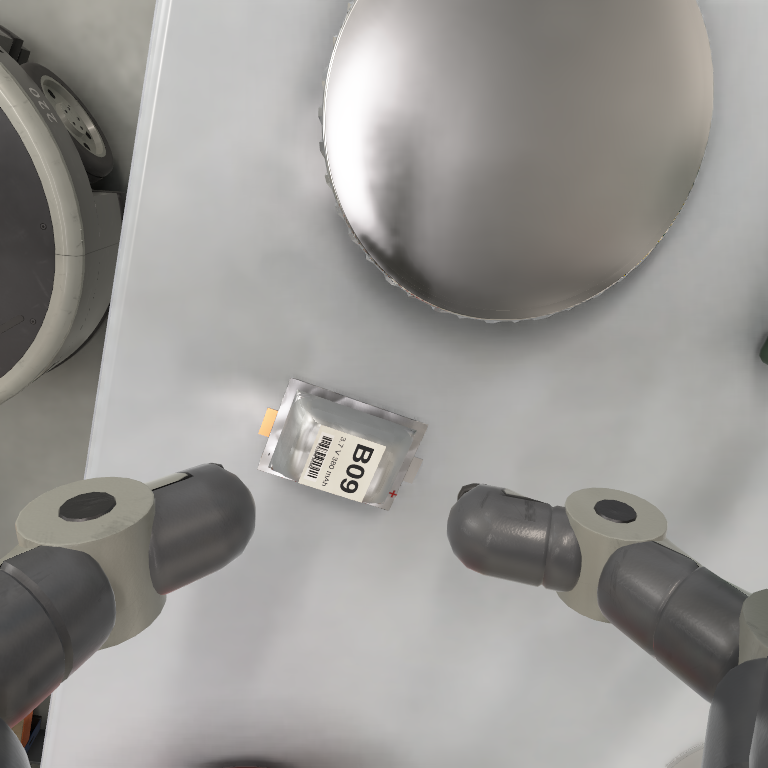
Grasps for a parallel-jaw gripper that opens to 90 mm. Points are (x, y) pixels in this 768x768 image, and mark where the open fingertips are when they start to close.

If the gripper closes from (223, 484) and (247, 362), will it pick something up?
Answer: No

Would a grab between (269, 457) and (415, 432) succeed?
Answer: No

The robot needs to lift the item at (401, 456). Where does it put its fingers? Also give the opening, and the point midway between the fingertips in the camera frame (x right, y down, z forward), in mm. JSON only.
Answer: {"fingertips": [[317, 505], [369, 380]], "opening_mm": 50, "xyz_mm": [-14, 20, 197]}

